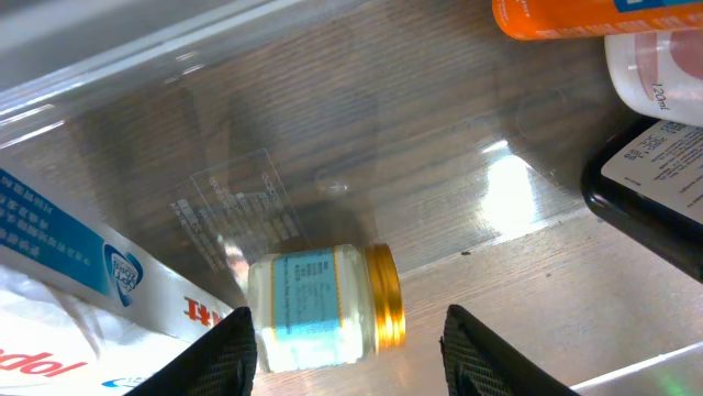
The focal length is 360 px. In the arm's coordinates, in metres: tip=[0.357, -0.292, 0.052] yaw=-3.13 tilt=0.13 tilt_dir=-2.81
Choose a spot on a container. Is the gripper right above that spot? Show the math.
Container: pixel (325, 300)
Where the gripper would land: (338, 262)
Offset right in the picture ≈ -0.005 m
Offset up in the picture ≈ -0.009 m
Picture right, in the arm's axes = (cos(yaw), sin(yaw)) = (cos(-3.13), sin(-3.13)) = (-1.000, -0.012)
Picture up, in the arm's axes = (-sin(yaw), cos(yaw)) = (0.012, -1.000)
Move = offset right × picture right + offset up × picture up = -0.005 × (-1.000, -0.012) + (-0.009) × (0.012, -1.000) = (0.005, 0.009) m
Target = tip + move = (0.357, -0.292) + (0.005, 0.009) = (0.362, -0.283) m
Length of the move = √(0.005² + 0.009²) = 0.010 m
Lined up (within 0.02 m)? 0.010 < 0.02, so yes
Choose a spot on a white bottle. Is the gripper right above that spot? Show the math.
White bottle: pixel (655, 59)
Where the gripper would land: (338, 262)
Offset right in the picture ≈ 0.098 m
Offset up in the picture ≈ 0.066 m
Picture right, in the arm's axes = (cos(yaw), sin(yaw)) = (cos(-3.13), sin(-3.13)) = (-1.000, -0.012)
Picture up, in the arm's axes = (-sin(yaw), cos(yaw)) = (0.012, -1.000)
Move = offset right × picture right + offset up × picture up = 0.098 × (-1.000, -0.012) + 0.066 × (0.012, -1.000) = (-0.097, -0.067) m
Target = tip + move = (0.357, -0.292) + (-0.097, -0.067) = (0.260, -0.359) m
Length of the move = √((-0.097)² + (-0.067)²) = 0.118 m
Lined up (within 0.02 m)? 0.118 ≥ 0.02, so no
